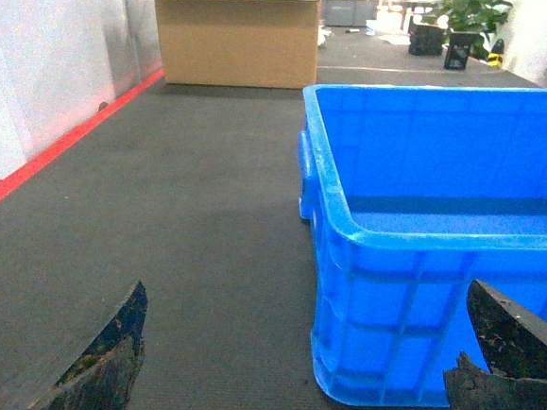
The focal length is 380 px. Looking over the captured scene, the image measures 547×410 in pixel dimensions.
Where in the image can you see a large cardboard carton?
(240, 42)

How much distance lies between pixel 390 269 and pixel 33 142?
731 millimetres

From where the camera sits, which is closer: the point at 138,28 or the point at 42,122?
the point at 42,122

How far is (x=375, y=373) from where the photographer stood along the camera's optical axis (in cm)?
27.6

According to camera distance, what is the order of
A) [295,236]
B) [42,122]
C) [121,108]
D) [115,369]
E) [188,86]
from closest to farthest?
1. [115,369]
2. [295,236]
3. [42,122]
4. [121,108]
5. [188,86]

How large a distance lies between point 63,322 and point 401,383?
12.15 inches

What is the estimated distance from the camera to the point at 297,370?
1.057 ft

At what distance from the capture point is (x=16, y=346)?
1.126ft

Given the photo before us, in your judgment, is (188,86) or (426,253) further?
(188,86)

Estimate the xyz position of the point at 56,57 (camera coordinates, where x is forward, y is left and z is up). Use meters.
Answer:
(0.776, 0.438, 0.298)

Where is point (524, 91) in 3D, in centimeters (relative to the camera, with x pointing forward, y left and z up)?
(47.1, -30.9, 14.0)

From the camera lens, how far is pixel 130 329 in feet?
0.31

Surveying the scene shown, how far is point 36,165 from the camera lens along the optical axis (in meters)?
0.68

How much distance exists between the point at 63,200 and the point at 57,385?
573 mm

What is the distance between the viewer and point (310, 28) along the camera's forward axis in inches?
40.18

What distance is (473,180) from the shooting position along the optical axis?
54.0 cm

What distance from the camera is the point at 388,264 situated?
0.22m

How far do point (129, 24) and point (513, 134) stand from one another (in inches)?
39.90
